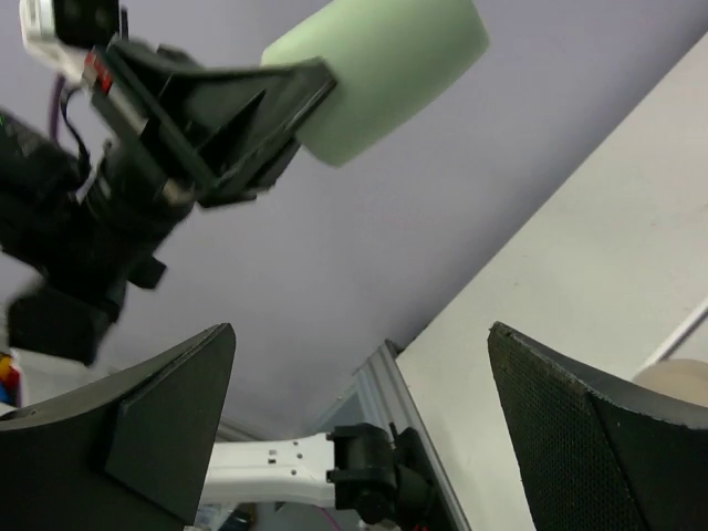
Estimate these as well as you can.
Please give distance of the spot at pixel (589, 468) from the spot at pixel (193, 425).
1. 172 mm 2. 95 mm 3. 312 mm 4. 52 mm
2
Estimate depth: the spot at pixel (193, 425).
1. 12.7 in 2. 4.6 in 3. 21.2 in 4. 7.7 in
2
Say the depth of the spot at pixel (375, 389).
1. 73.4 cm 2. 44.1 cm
1
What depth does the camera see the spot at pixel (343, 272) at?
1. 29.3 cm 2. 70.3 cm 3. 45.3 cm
2
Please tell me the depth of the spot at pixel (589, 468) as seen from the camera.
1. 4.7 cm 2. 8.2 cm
2
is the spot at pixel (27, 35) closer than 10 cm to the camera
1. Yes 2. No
2
